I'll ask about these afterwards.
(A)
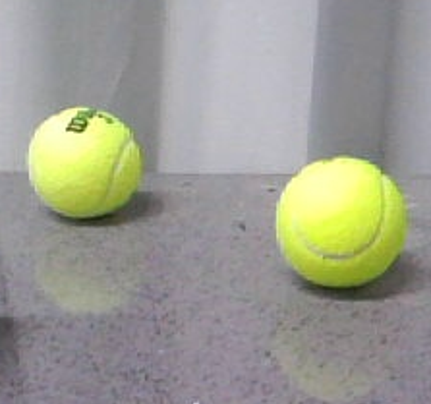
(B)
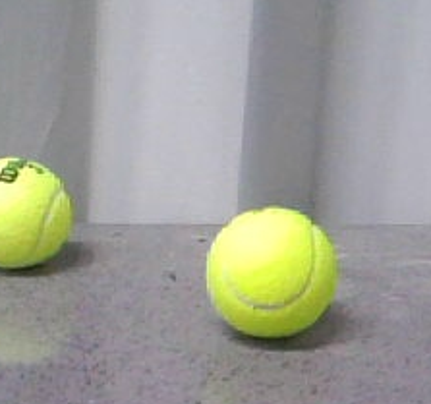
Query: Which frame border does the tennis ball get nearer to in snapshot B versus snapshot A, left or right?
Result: left
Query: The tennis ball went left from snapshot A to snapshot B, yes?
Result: yes
